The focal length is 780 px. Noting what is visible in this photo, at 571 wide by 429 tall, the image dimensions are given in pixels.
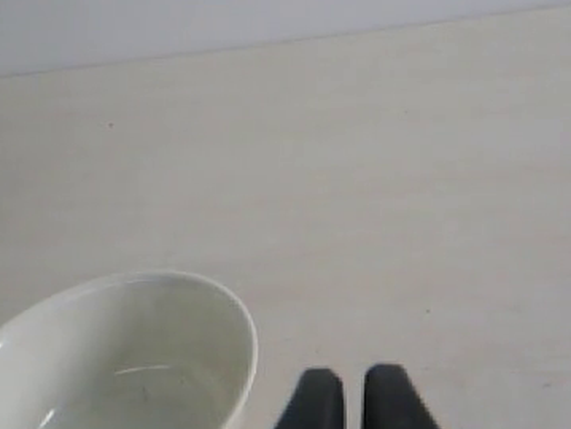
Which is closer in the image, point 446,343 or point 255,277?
point 446,343

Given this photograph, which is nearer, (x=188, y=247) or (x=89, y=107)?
(x=188, y=247)

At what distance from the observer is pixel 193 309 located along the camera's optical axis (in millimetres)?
356

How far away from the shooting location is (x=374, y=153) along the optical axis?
1.649ft

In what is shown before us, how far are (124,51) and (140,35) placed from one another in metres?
0.022

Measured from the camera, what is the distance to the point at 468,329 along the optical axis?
36.1 centimetres

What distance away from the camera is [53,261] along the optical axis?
1.557 ft

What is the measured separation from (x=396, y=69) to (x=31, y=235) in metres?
0.287

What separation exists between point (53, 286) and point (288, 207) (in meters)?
0.140

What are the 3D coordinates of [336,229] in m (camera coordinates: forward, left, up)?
(0.442, -0.029, -0.009)

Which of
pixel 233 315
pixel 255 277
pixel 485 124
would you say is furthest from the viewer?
pixel 485 124

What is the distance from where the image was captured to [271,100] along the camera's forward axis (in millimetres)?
594

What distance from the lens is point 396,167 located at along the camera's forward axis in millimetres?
483

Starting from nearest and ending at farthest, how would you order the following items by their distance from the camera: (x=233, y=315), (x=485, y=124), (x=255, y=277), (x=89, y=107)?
(x=233, y=315), (x=255, y=277), (x=485, y=124), (x=89, y=107)

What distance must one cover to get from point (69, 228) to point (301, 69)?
0.231m

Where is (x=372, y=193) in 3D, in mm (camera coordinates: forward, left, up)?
(466, -52, 13)

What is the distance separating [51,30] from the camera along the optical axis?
70.0 cm

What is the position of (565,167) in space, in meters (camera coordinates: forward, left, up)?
(0.446, -0.163, 0.027)

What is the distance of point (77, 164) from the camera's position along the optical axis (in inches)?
22.34

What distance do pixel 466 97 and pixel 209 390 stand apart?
0.290 m

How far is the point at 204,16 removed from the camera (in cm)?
67.4

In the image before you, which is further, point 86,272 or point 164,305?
point 86,272
